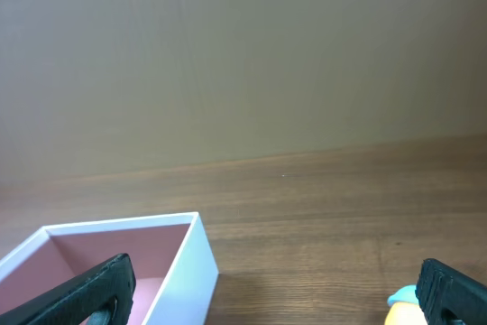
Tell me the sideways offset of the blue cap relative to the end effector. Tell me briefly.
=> Close to 10.1 cm to the right.
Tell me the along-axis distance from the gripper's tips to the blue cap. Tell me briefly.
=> Approx. 9.9 cm.
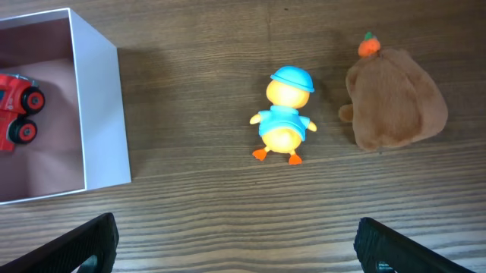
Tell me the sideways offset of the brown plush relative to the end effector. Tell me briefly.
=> Close to 15.5 cm to the right.
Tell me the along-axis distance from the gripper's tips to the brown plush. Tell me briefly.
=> Approx. 16.1 cm.
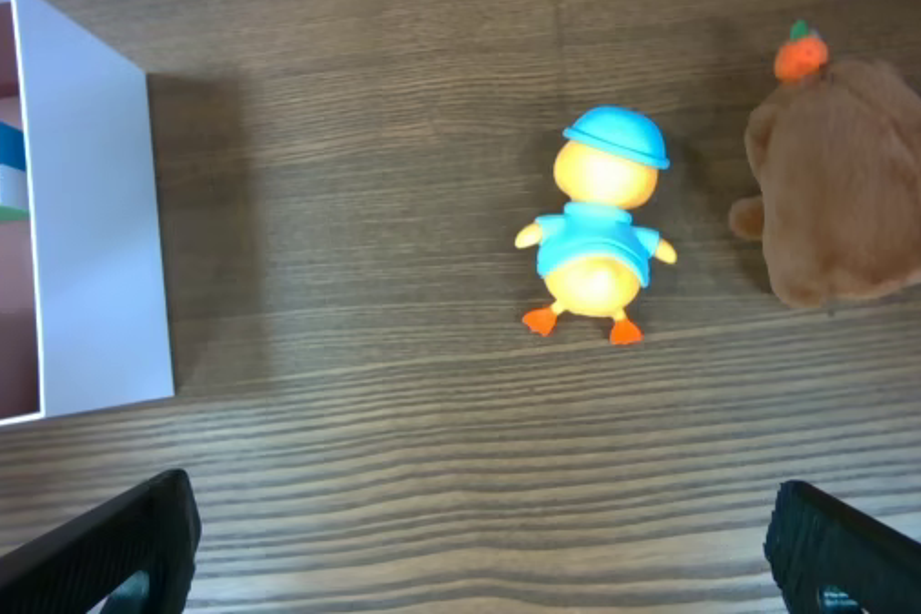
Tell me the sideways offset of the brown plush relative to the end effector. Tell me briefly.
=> Close to 15.4 cm to the right.
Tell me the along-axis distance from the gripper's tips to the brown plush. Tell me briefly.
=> Approx. 16.1 cm.
